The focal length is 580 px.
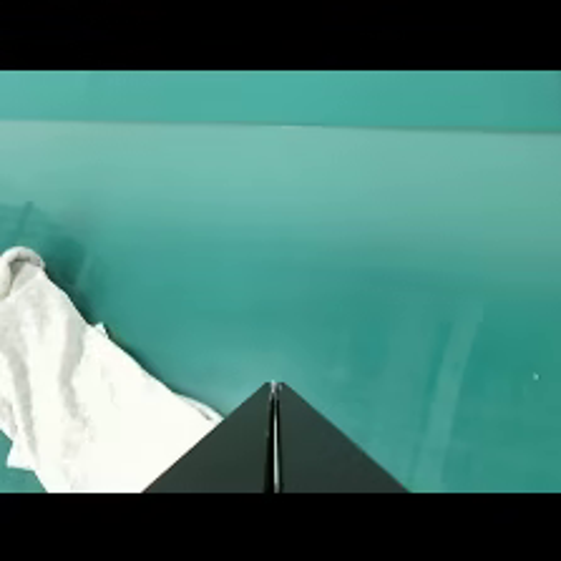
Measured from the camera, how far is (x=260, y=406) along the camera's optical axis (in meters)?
0.146

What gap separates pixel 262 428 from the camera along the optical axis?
133 millimetres

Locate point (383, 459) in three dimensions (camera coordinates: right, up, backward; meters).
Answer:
(0.088, -0.153, -0.491)

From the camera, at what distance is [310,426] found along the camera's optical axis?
0.132 m

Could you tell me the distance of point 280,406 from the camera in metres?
0.146

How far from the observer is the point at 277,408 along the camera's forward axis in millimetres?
145

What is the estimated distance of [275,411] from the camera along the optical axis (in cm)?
14.4

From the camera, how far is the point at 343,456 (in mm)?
117

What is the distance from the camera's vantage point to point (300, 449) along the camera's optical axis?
12.1cm

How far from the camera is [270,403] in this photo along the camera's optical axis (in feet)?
0.486
